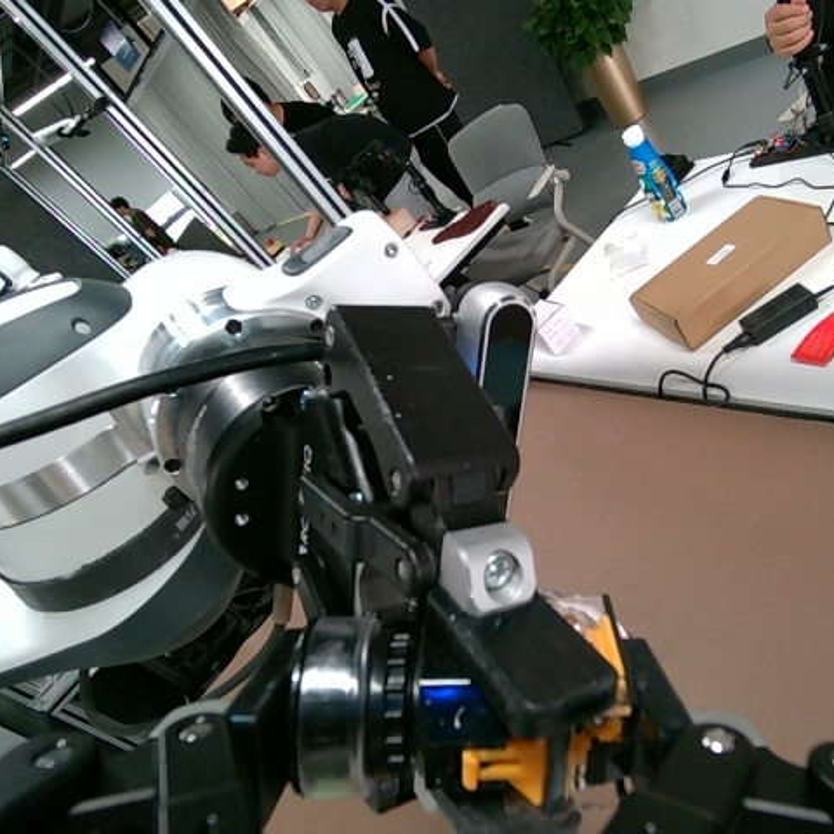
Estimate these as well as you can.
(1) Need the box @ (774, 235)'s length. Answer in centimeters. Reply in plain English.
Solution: At full length, the box @ (774, 235) measures close to 30.7 centimeters.
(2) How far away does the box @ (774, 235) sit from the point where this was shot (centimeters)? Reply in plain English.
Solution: The distance from the camera to the box @ (774, 235) is 106.0 centimeters.
